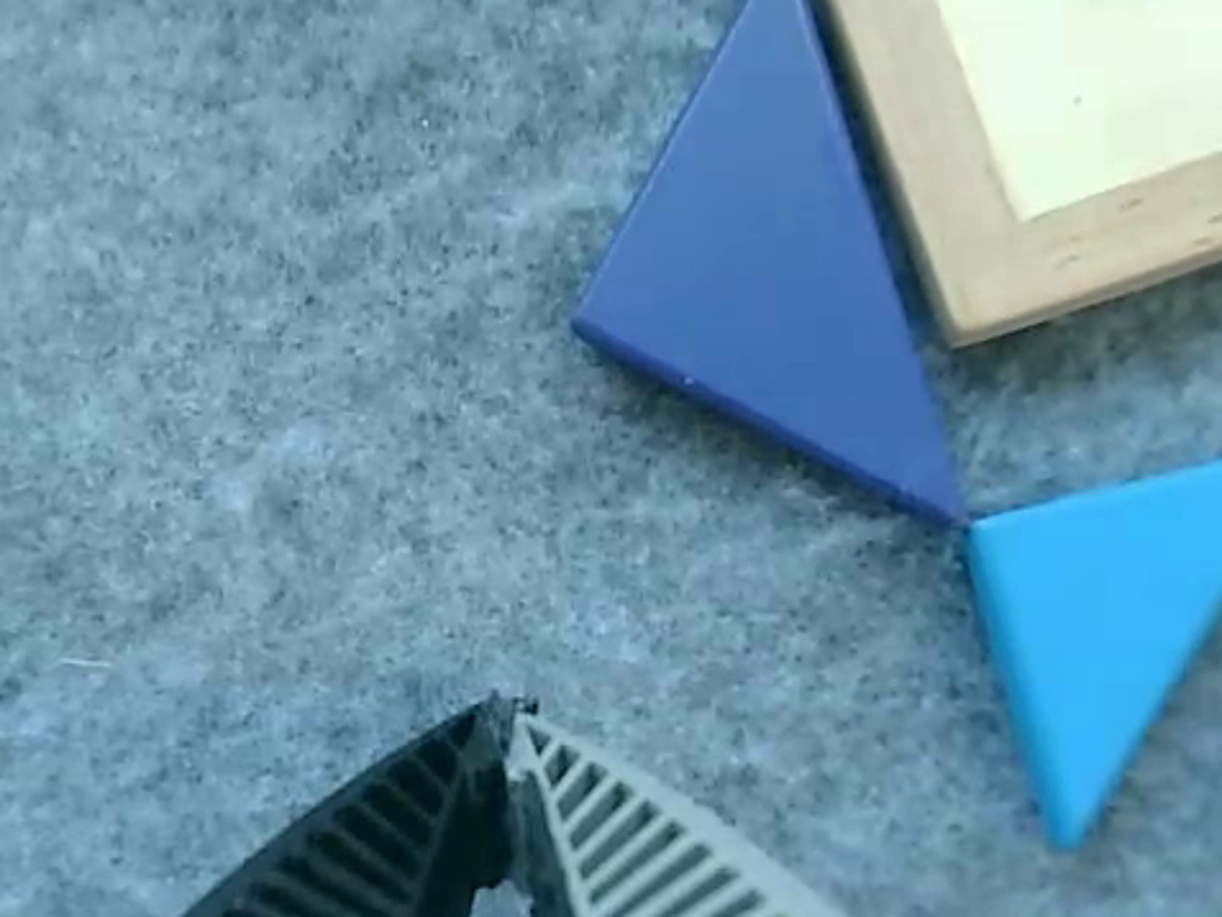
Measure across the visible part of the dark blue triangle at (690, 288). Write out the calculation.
Physical span ≈ 3.3 cm
Edge pixels: (574, 325), (877, 230)
Span in pixels = sqrt((877 - 574)^2 + (325 - 230)^2) = 318 px
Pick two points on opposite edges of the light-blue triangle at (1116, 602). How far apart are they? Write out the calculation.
Physical span ≈ 2.3 cm
Edge pixels: (983, 521), (1195, 650)
Span in pixels = sqrt((1195 - 983)^2 + (650 - 521)^2) = 248 px
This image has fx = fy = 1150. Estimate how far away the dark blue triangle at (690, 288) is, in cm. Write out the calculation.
Distance from the camera = focal length * physical span / span in pixels = 1150 * 3.3 / 318 = 11.9 cm
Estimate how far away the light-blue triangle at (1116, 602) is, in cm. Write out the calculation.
Distance from the camera = focal length * physical span / span in pixels = 1150 * 2.3 / 248 = 10.7 cm
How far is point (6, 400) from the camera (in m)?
0.146
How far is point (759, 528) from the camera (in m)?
0.129
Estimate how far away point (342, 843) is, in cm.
10.2
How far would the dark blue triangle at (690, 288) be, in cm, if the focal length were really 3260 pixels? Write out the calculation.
Distance from the camera = focal length * physical span / span in pixels = 3260 * 3.3 / 318 = 33.8 cm
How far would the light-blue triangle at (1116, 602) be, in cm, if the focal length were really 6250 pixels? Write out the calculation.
Distance from the camera = focal length * physical span / span in pixels = 6250 * 2.3 / 248 = 58.0 cm
